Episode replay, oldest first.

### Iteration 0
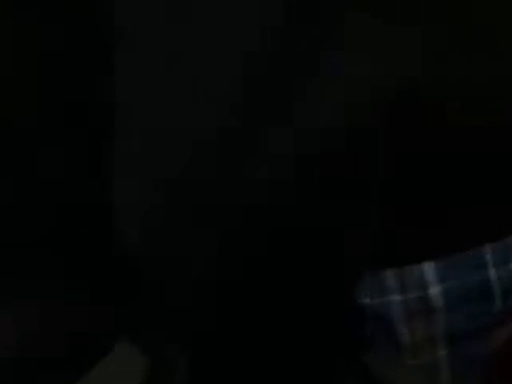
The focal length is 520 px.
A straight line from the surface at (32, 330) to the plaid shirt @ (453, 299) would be 8.2 in long.
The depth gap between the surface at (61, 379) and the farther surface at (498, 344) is 6.7 in.
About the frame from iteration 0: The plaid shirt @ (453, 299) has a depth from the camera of 10.4 in.

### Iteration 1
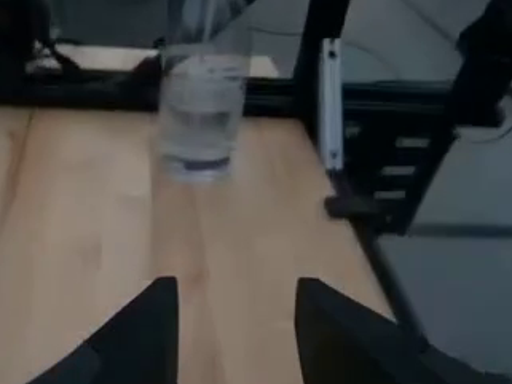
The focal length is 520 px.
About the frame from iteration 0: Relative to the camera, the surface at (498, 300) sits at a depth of 10.8 in.

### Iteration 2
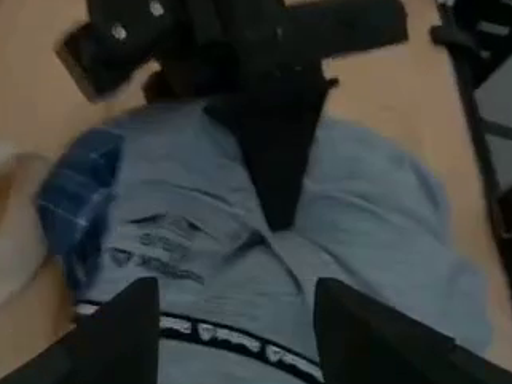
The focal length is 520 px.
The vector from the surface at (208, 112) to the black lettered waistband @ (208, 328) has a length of 4.0 in.
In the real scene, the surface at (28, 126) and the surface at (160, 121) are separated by 6.4 in, point to point.
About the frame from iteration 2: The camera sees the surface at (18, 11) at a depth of 16.8 in.
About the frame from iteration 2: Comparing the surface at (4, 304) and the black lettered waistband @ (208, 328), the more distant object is the surface at (4, 304).
